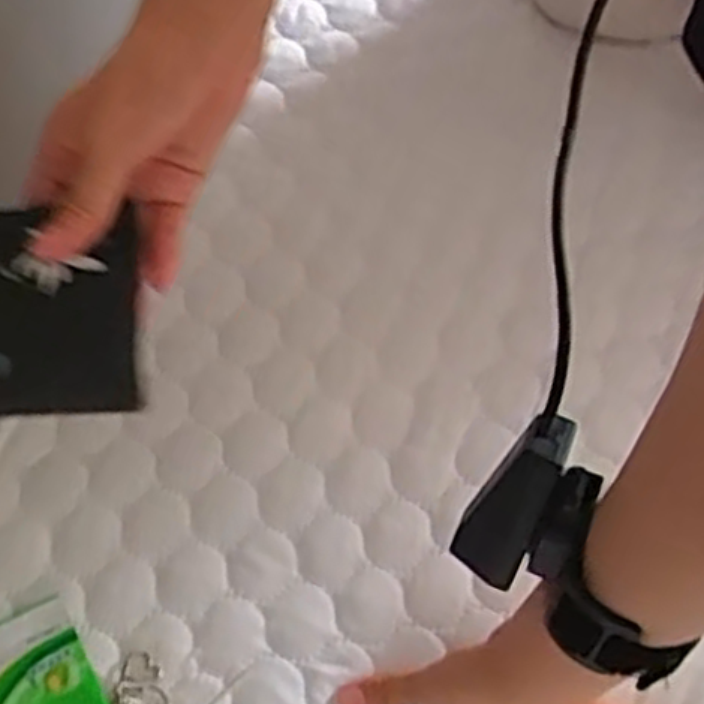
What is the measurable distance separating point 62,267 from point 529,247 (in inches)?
13.45

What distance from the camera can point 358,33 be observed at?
731mm

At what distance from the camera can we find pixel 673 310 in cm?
63.6

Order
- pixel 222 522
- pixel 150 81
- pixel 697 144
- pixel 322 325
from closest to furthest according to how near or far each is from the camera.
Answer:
pixel 150 81 → pixel 222 522 → pixel 322 325 → pixel 697 144

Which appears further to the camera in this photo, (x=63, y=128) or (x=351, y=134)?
(x=351, y=134)

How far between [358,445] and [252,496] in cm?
6.8

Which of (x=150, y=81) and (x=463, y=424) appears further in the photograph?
(x=463, y=424)

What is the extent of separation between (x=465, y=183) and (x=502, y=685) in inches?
13.99

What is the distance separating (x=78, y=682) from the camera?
48.0 centimetres

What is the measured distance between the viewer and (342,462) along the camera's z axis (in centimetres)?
56.3

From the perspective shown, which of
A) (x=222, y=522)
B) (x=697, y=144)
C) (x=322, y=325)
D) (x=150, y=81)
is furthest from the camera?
(x=697, y=144)

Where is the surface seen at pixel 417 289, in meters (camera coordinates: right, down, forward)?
(0.039, -0.037, 0.628)

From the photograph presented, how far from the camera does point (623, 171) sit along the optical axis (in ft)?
2.17

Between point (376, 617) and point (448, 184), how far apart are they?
29.1 cm

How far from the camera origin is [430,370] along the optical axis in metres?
0.60

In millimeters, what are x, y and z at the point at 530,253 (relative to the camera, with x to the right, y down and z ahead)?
(111, -60, 652)

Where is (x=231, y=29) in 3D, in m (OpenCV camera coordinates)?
(-0.047, -0.123, 0.401)

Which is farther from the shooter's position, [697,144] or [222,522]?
[697,144]

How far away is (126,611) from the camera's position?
507mm

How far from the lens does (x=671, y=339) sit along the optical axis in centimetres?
62.4

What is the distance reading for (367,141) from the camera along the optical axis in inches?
27.16

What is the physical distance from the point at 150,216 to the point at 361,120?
0.30 m

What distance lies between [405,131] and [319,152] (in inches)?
2.31
